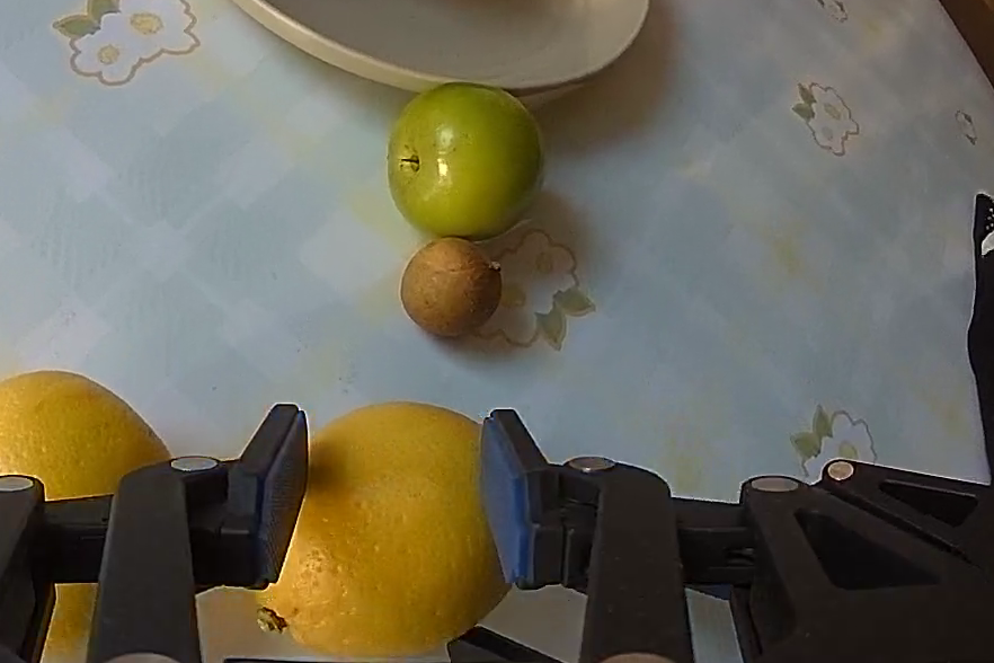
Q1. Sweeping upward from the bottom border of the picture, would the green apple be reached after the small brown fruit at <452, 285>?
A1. Yes.

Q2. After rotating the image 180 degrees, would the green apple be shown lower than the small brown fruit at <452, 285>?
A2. Yes.

